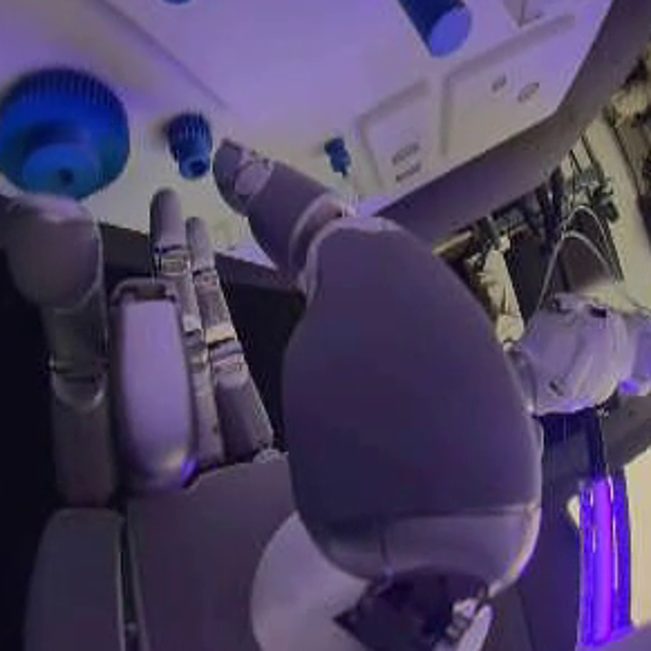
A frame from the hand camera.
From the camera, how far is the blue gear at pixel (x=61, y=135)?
74mm
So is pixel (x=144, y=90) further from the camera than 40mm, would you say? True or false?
True
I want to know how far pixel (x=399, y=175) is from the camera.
258mm
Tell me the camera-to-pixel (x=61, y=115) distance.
71mm
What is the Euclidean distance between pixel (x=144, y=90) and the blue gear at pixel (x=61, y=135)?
39mm
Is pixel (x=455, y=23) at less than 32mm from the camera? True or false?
False
